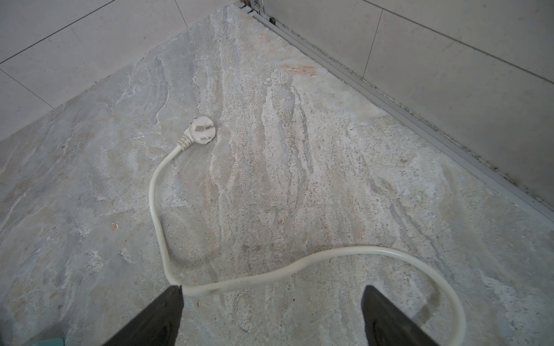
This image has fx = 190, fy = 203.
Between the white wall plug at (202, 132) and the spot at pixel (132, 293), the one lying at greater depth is the white wall plug at (202, 132).
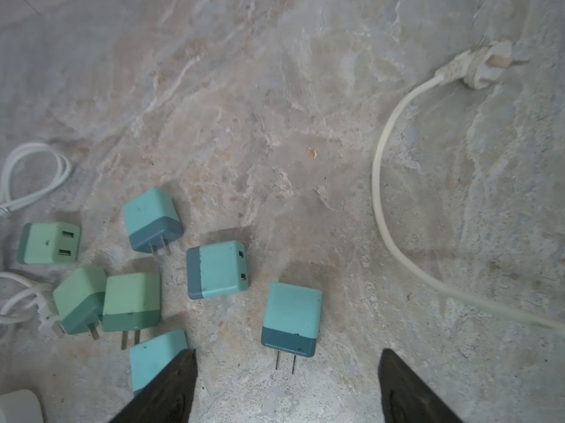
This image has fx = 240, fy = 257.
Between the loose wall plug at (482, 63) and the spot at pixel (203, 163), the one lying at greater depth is the spot at pixel (203, 163).
